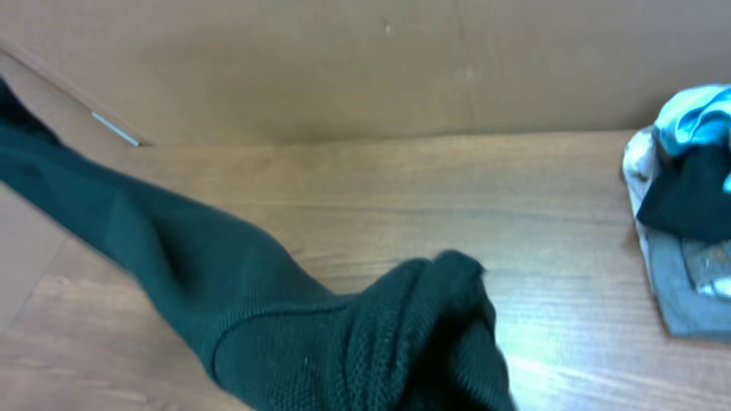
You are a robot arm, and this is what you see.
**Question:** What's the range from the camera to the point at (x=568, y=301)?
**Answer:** 48.9 cm.

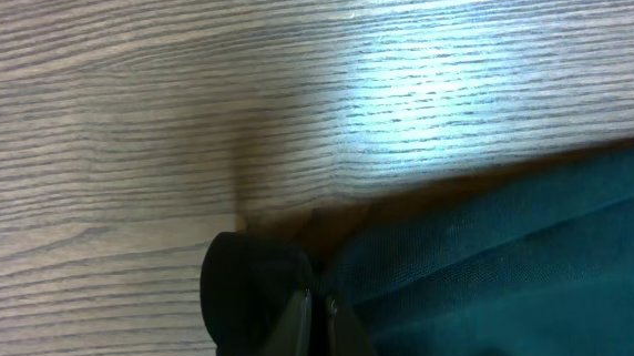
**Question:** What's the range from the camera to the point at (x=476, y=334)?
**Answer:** 18.7 cm.

